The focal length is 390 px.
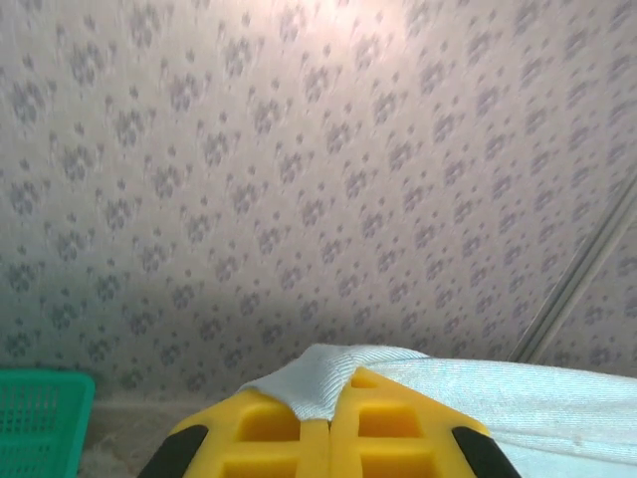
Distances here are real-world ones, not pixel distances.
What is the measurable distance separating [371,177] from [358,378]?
594 millimetres

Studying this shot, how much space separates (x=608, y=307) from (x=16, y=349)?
3.709 ft

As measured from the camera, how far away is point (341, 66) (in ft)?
1.837

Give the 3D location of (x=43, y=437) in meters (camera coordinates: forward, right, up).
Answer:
(0.588, -0.426, -0.301)

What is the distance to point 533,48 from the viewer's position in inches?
24.74

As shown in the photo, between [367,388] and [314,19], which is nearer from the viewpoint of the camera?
[367,388]

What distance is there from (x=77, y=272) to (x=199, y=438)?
64.0cm

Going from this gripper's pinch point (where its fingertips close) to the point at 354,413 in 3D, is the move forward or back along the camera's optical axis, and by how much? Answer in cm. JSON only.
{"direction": "back", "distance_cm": 2.4}

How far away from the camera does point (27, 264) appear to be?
0.565 m

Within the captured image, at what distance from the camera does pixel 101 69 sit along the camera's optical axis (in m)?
0.482

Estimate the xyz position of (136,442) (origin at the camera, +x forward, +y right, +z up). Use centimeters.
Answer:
(64.2, -31.0, -33.7)

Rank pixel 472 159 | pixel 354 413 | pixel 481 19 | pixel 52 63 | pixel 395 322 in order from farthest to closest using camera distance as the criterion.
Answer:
pixel 395 322 > pixel 472 159 > pixel 481 19 > pixel 52 63 > pixel 354 413

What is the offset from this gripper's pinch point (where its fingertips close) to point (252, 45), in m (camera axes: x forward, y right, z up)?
(0.423, -0.096, 0.293)

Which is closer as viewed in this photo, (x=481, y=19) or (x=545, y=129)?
(x=481, y=19)

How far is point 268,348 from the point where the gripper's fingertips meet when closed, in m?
0.699

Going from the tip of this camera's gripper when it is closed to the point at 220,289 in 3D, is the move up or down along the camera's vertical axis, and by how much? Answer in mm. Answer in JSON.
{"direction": "down", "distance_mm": 50}

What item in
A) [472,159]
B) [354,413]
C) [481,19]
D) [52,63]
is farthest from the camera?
[472,159]

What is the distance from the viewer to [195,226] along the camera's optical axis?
60.9 centimetres

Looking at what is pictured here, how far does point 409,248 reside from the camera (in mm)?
745

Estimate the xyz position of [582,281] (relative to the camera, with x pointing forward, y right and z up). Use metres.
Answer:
(0.884, 0.593, -0.095)

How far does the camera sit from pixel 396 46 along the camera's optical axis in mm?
569

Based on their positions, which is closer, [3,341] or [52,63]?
[52,63]

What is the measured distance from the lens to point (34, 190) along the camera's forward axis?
52.3 cm

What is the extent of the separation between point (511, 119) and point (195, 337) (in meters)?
0.679

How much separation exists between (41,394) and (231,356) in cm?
29.8

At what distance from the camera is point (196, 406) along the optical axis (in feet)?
2.432

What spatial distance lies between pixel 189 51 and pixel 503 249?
686 mm
